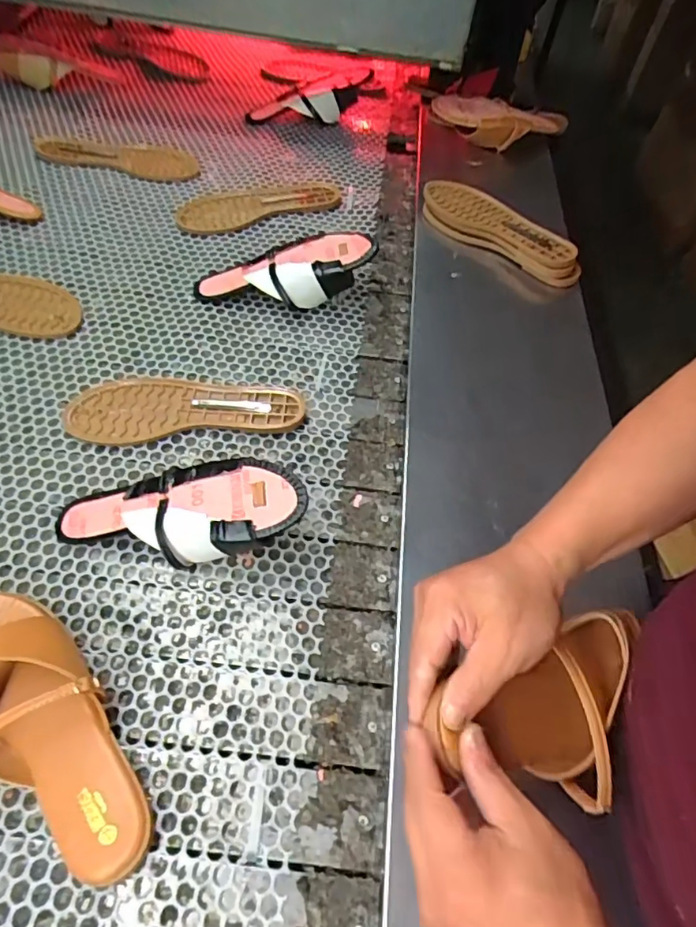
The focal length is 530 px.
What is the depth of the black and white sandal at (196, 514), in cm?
51.4
